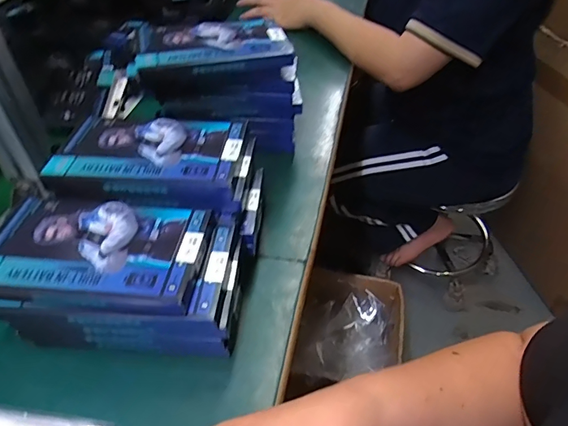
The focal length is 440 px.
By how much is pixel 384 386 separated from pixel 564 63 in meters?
0.941

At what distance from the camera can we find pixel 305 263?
0.447 meters

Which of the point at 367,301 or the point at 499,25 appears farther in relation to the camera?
the point at 367,301

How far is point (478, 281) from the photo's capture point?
125.8cm

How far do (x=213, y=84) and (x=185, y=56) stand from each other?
0.044 m

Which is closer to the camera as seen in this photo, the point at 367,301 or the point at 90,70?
the point at 90,70

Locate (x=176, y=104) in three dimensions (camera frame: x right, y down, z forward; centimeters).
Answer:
(-12.7, -12.9, 53.5)

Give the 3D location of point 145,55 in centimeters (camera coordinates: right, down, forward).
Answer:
(-14.3, -16.4, 47.0)

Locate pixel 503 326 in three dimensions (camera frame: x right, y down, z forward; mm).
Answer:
(614, 319, 1203)

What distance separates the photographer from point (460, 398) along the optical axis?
274 millimetres

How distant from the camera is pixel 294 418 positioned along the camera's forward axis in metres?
0.222

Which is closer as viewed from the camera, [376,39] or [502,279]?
[376,39]

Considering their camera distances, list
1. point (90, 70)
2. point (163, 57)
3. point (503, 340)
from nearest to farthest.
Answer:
1. point (503, 340)
2. point (163, 57)
3. point (90, 70)

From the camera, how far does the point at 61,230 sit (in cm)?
36.4

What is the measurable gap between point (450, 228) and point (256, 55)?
84.3 centimetres

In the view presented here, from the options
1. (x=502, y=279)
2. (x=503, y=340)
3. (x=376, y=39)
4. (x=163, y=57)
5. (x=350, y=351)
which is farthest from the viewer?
(x=502, y=279)

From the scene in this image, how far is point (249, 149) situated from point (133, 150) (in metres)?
0.105

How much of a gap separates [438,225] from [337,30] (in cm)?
58.2

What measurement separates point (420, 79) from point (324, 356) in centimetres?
54.4

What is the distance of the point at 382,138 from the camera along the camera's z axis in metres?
0.956

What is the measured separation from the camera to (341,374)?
0.830 metres

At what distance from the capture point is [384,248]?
3.906 ft

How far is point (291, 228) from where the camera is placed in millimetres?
483
